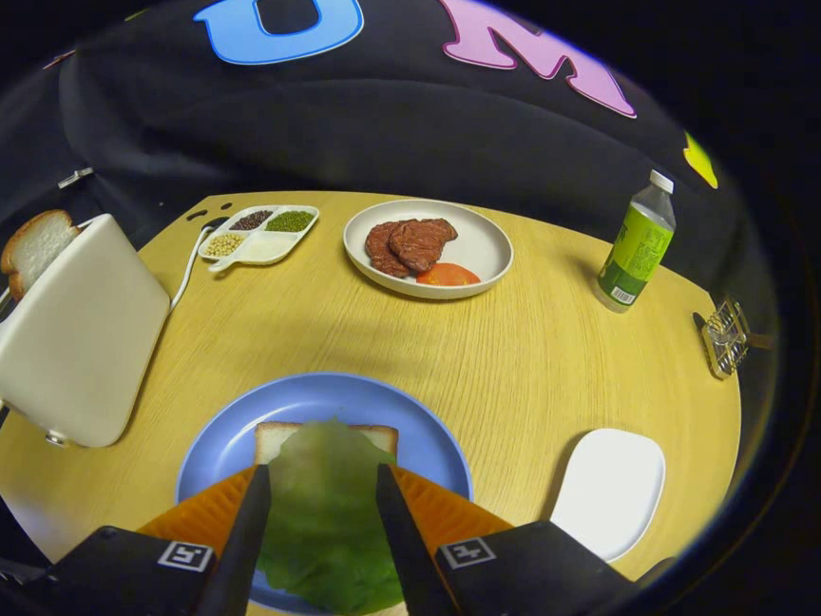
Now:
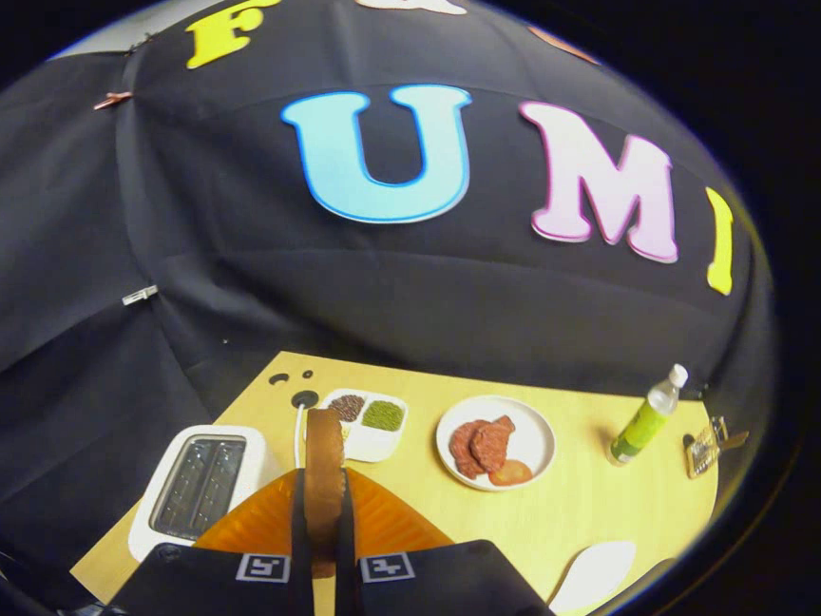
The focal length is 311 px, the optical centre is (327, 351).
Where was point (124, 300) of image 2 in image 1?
[60, 185]
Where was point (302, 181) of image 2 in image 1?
[210, 50]
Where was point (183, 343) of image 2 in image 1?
[121, 215]
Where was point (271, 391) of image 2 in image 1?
[186, 225]
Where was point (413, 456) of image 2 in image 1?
[319, 258]
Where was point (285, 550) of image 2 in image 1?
on the gripper
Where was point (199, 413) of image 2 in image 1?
hidden
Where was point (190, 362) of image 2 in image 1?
[129, 233]
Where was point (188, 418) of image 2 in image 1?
hidden
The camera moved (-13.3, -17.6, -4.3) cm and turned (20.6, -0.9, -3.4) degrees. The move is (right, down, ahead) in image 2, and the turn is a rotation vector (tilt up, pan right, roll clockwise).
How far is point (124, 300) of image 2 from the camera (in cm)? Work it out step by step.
In image 1: (60, 185)
Lens distortion: too large to triangulate
Depth: about 65.0 cm
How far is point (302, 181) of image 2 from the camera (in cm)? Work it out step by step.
In image 1: (210, 50)
Lens distortion: too large to triangulate
Depth: about 50.1 cm
